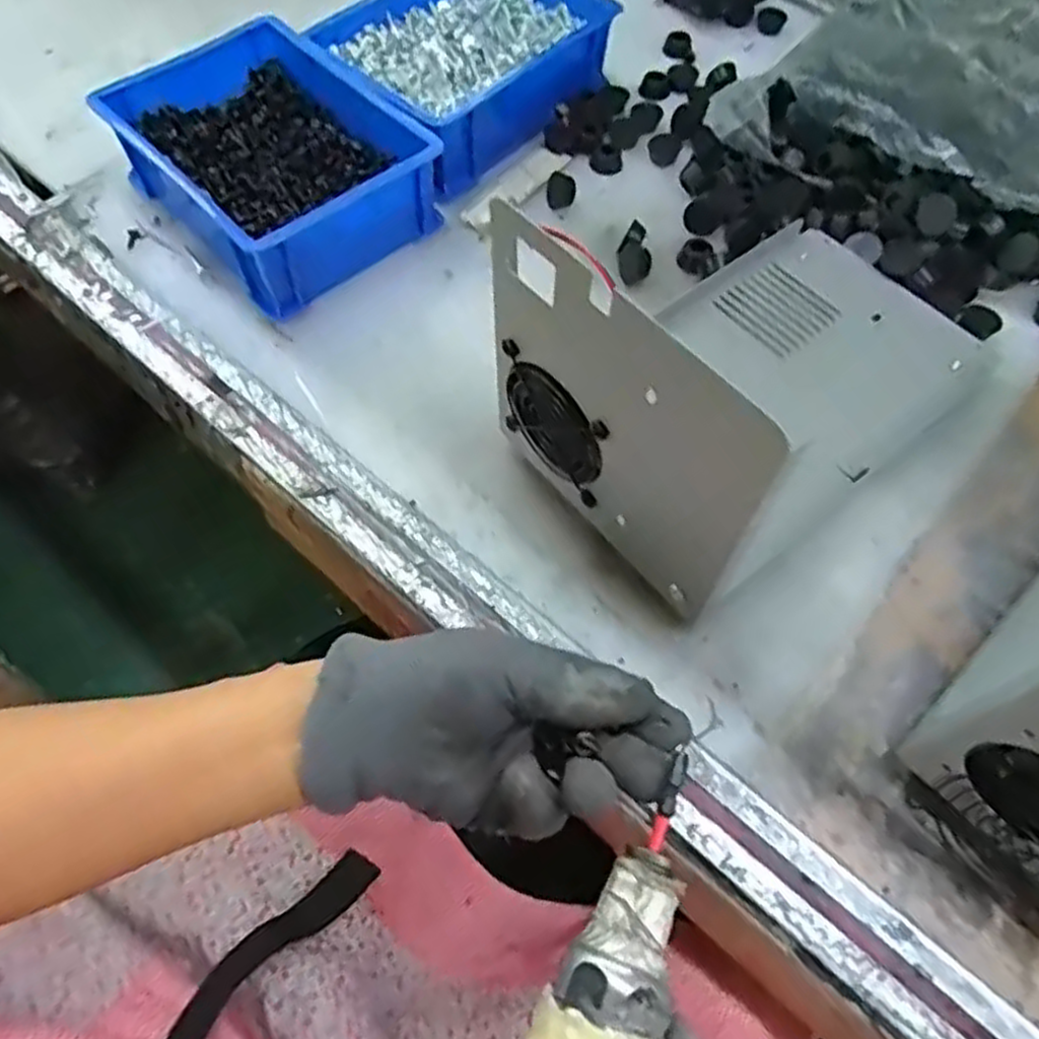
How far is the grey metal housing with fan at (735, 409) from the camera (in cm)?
41.9
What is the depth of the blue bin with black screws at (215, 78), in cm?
53.6
